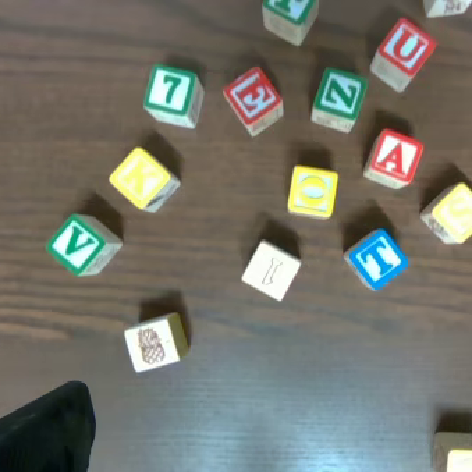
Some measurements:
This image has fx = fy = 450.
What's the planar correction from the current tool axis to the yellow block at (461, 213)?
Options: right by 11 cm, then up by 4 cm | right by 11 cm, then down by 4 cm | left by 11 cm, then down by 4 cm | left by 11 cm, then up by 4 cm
right by 11 cm, then down by 4 cm

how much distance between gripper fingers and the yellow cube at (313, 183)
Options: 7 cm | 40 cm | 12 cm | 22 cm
22 cm

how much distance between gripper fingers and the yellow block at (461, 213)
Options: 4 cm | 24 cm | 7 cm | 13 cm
24 cm

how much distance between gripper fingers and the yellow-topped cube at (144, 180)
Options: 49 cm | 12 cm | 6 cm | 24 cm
24 cm

